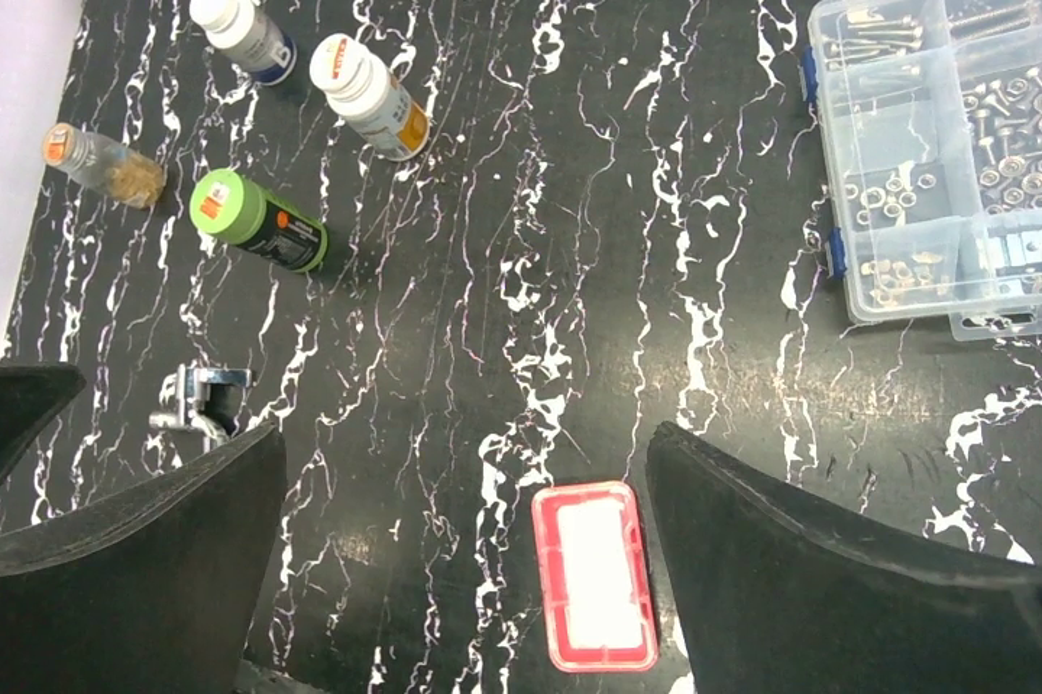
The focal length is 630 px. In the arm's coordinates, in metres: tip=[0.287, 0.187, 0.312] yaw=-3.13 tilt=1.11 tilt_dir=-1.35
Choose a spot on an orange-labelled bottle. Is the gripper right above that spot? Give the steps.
Orange-labelled bottle: pixel (368, 97)
Spot straight below the gripper: (634, 462)
Error right in the picture ≈ -0.158 m
Error up in the picture ≈ 0.256 m
Picture right, in the arm's axes = (cos(yaw), sin(yaw)) = (cos(-3.13), sin(-3.13)) = (-1.000, -0.012)
Picture up, in the arm's axes = (-sin(yaw), cos(yaw)) = (0.012, -1.000)
Move = error right × picture right + error up × picture up = -0.158 × (-1.000, -0.012) + 0.256 × (0.012, -1.000) = (0.161, -0.254) m
New position = tip + move = (0.287, 0.187) + (0.161, -0.254) = (0.448, -0.067) m
Distance to move = √(0.161² + (-0.254)²) = 0.301 m
Lined up (within 0.02 m)? 0.301 ≥ 0.02, so no
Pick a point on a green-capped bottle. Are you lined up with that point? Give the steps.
Green-capped bottle: pixel (256, 221)
Spot straight below the gripper: (634, 462)
Error right in the picture ≈ -0.247 m
Error up in the picture ≈ 0.174 m
Picture right, in the arm's axes = (cos(yaw), sin(yaw)) = (cos(-3.13), sin(-3.13)) = (-1.000, -0.012)
Picture up, in the arm's axes = (-sin(yaw), cos(yaw)) = (0.012, -1.000)
Move = error right × picture right + error up × picture up = -0.247 × (-1.000, -0.012) + 0.174 × (0.012, -1.000) = (0.249, -0.171) m
New position = tip + move = (0.287, 0.187) + (0.249, -0.171) = (0.536, 0.016) m
Distance to move = √(0.249² + (-0.171)²) = 0.302 m
Lined up (within 0.02 m)? 0.302 ≥ 0.02, so no
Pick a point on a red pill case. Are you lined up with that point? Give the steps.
Red pill case: pixel (552, 577)
Spot straight below the gripper: (634, 462)
Error right in the picture ≈ -0.057 m
Error up in the picture ≈ -0.076 m
Picture right, in the arm's axes = (cos(yaw), sin(yaw)) = (cos(-3.13), sin(-3.13)) = (-1.000, -0.012)
Picture up, in the arm's axes = (-sin(yaw), cos(yaw)) = (0.012, -1.000)
Move = error right × picture right + error up × picture up = -0.057 × (-1.000, -0.012) + (-0.076) × (0.012, -1.000) = (0.056, 0.077) m
New position = tip + move = (0.287, 0.187) + (0.056, 0.077) = (0.343, 0.264) m
Distance to move = √(0.056² + 0.077²) = 0.095 m
Lined up (within 0.02 m)? 0.095 ≥ 0.02, so no
